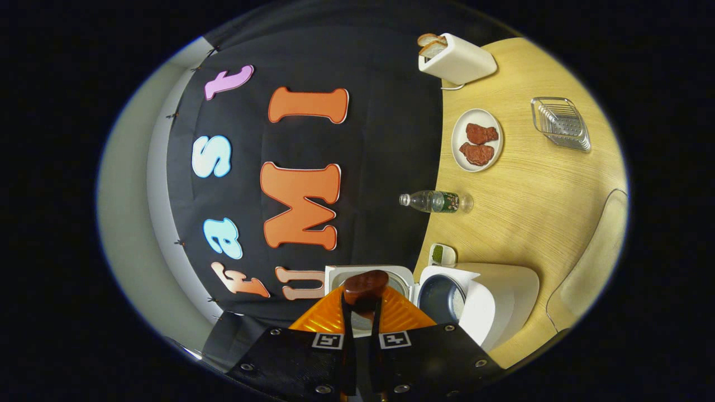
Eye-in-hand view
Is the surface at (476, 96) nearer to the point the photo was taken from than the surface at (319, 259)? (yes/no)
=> Yes.
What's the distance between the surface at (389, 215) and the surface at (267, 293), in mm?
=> 802 millimeters.
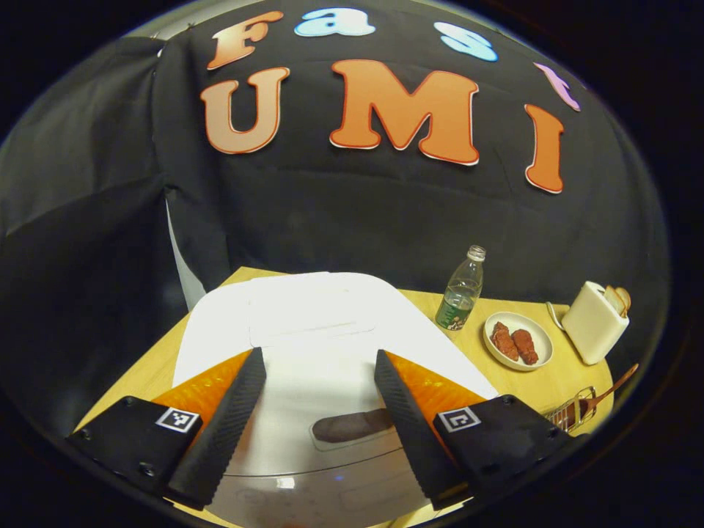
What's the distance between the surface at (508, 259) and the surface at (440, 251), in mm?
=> 219 millimeters.
